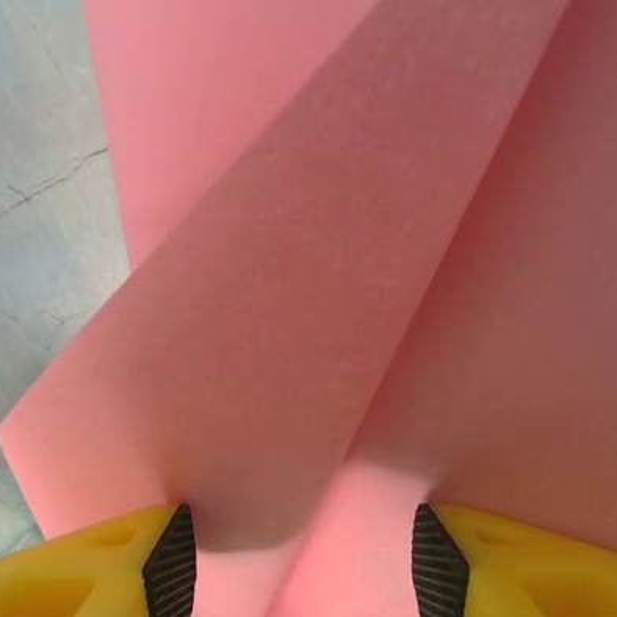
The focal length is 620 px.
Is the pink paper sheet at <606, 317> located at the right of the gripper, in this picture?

Yes.

